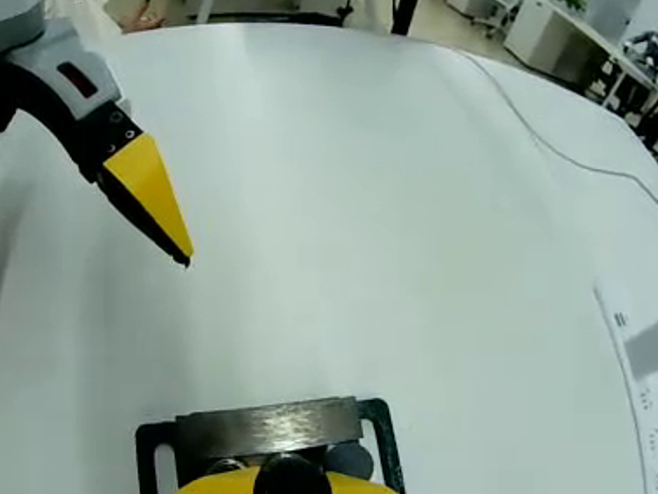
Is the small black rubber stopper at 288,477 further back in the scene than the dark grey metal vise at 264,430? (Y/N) N
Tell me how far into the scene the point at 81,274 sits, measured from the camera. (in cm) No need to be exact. 20 centimeters
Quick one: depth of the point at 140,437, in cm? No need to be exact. 15 centimeters
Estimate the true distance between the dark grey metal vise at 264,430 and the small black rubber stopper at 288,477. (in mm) 30 millimeters
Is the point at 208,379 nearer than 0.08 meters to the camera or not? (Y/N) N
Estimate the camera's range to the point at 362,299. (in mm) 233 millimeters
